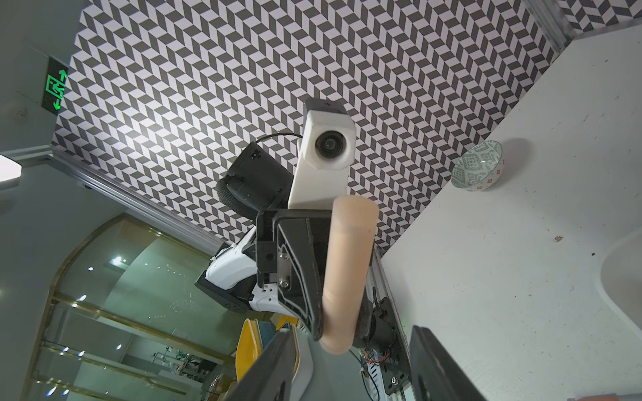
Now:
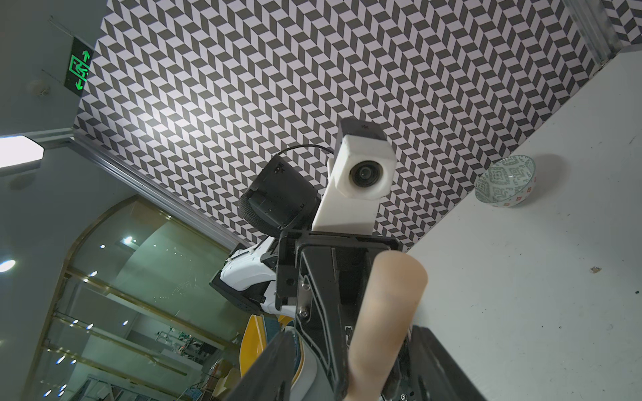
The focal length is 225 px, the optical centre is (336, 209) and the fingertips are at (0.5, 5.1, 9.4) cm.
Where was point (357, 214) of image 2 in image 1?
[328, 187]
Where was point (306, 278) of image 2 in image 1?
[283, 247]
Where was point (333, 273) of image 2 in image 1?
[307, 238]
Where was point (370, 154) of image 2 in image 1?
[332, 125]
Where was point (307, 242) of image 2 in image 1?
[283, 215]
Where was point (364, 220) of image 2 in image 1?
[336, 193]
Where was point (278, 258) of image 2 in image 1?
[257, 237]
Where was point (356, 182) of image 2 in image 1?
[322, 154]
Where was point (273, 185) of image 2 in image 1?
[250, 170]
